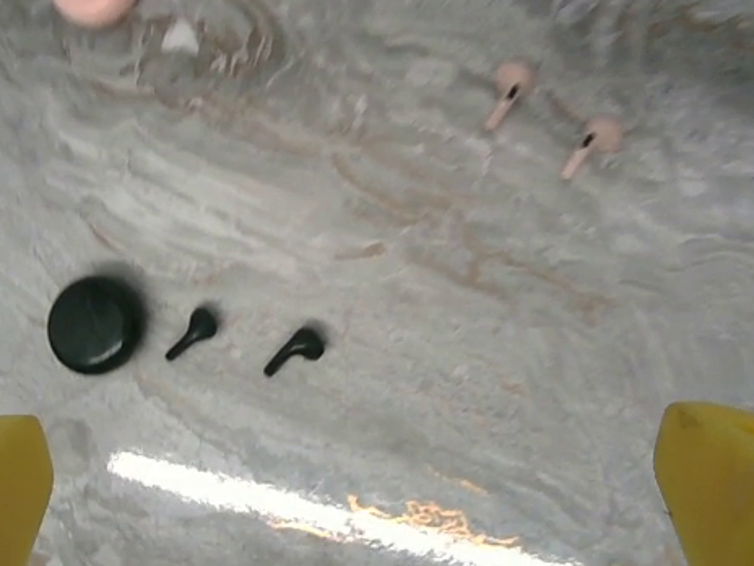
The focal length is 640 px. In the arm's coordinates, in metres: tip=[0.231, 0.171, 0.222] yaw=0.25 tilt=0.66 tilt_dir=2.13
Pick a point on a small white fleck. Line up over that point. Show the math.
Small white fleck: pixel (179, 38)
Going straight down, the gripper lands at: (455, 353)
Error right in the image ≈ -0.134 m
Error up in the image ≈ 0.164 m
Image right, in the arm's axes = (cos(yaw), sin(yaw)) = (cos(0.25), sin(0.25)) = (0.969, 0.247)
Image up, in the arm's axes = (-sin(yaw), cos(yaw)) = (-0.247, 0.969)
Move = error right × image right + error up × image up = -0.134 × (0.969, 0.247) + 0.164 × (-0.247, 0.969) = (-0.170, 0.126) m
Goal = tip + move = (0.231, 0.171) + (-0.170, 0.126) = (0.061, 0.297) m
Length of the move = √((-0.170)² + 0.126²) = 0.212 m
Lined up already (within 0.02 m)? 0.212 ≥ 0.02, so no
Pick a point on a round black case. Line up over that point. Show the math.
Round black case: pixel (95, 322)
Going straight down, the gripper lands at: (455, 353)
Error right in the image ≈ -0.170 m
Error up in the image ≈ 0.018 m
Image right, in the arm's axes = (cos(yaw), sin(yaw)) = (cos(0.25), sin(0.25)) = (0.969, 0.247)
Image up, in the arm's axes = (-sin(yaw), cos(yaw)) = (-0.247, 0.969)
Move = error right × image right + error up × image up = -0.170 × (0.969, 0.247) + 0.018 × (-0.247, 0.969) = (-0.169, -0.025) m
Goal = tip + move = (0.231, 0.171) + (-0.169, -0.025) = (0.062, 0.146) m
Length of the move = √((-0.169)² + (-0.025)²) = 0.171 m
Lined up already (within 0.02 m)? 0.171 ≥ 0.02, so no
